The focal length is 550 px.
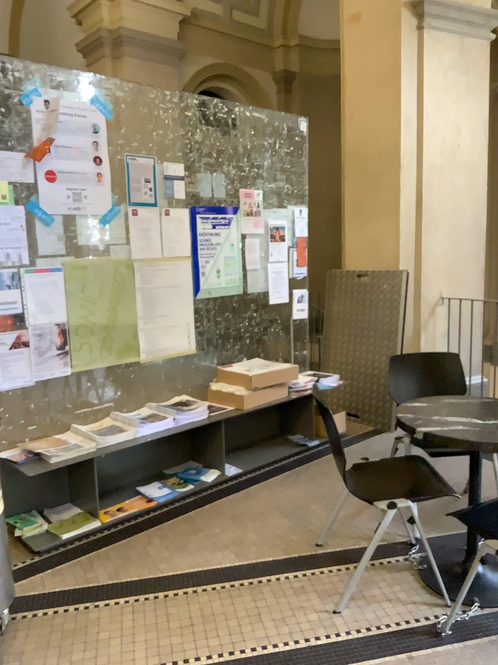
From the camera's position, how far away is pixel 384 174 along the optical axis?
14.2ft

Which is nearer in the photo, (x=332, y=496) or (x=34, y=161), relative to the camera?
(x=34, y=161)

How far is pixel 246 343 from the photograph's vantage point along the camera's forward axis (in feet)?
13.2

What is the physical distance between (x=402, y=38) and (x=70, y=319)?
125 inches

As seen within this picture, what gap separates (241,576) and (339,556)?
0.48 metres

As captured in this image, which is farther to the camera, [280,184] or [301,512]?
[280,184]

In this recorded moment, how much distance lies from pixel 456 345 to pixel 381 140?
1789 mm

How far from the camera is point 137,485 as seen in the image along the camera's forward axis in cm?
330

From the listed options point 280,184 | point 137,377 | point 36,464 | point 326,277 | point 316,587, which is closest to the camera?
point 316,587

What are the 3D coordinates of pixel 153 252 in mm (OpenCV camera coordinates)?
(-587, -475, 3359)

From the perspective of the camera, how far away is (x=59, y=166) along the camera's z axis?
2.93 meters

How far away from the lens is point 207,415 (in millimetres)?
3363

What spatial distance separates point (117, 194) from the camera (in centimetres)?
319

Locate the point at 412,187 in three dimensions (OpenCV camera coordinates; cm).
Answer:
(126, -112, 432)

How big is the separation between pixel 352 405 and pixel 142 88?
2.76 meters

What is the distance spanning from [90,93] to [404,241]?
8.37 ft

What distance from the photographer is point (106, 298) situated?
3201mm

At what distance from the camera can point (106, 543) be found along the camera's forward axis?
8.95ft

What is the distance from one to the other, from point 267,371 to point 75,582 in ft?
5.86

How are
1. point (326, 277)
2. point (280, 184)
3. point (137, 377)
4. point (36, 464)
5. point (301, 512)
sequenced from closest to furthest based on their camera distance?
1. point (36, 464)
2. point (301, 512)
3. point (137, 377)
4. point (280, 184)
5. point (326, 277)

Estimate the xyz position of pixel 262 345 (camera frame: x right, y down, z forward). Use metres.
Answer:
(0.09, 0.11, 4.15)

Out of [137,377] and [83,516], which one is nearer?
[83,516]

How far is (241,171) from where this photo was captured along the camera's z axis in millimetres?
3818
